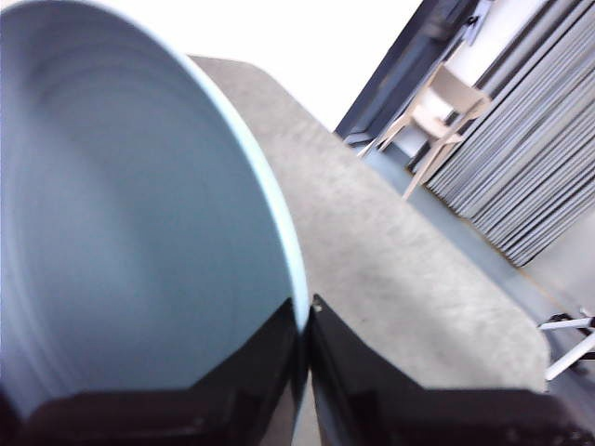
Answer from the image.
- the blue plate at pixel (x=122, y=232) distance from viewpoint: 17 centimetres
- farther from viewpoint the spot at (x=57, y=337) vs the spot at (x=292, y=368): the spot at (x=57, y=337)
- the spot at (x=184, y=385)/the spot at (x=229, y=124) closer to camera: the spot at (x=229, y=124)
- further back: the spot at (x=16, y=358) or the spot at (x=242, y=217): the spot at (x=16, y=358)
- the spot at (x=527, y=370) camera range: 62 centimetres
